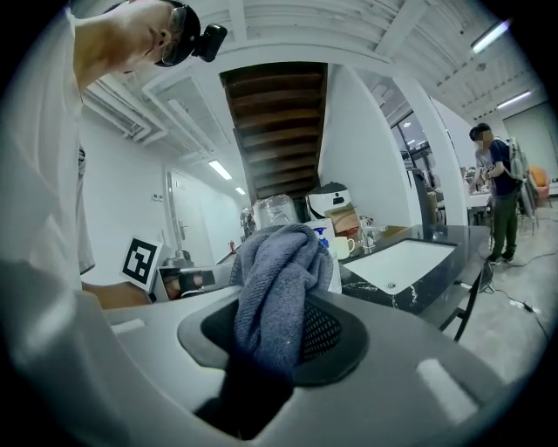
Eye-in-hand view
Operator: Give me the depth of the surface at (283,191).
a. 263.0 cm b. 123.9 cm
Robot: a.
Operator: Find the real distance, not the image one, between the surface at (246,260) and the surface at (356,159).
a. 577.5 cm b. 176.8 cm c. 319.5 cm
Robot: b.
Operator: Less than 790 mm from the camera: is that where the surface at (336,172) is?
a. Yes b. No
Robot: b.
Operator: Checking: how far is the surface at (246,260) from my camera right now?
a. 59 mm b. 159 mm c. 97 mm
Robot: c.
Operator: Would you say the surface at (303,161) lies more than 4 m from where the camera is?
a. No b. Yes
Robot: a.
